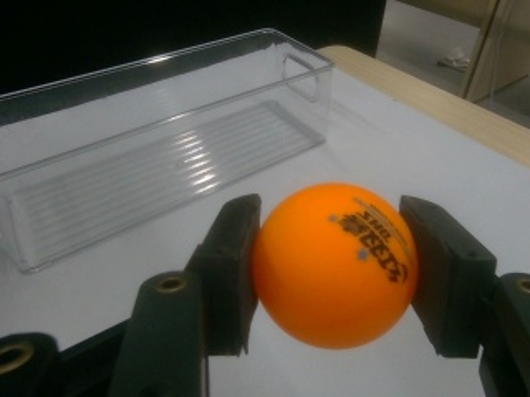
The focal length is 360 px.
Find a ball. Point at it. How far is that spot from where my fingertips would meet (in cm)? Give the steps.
Where the fingertips would meet: pixel (324, 219), depth: about 11.2 cm
Ball: pixel (333, 250), depth: about 7.2 cm
Forward = object depth - fingertip depth = 7.2 - 11.2 = -4.0 cm
Right of the fingertips: about -0.1 cm
Down from the fingertips: about 0.4 cm
Total distance = sqrt(forward^2 + right^2 + down^2) = sqrt((-4.0)^2 + (-0.1)^2 + 0.4^2) = 4.0 cm
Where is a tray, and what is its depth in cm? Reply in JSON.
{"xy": [80, 153], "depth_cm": 20.4}
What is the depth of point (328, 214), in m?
0.077
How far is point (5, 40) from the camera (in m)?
0.749
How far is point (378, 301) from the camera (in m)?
0.072
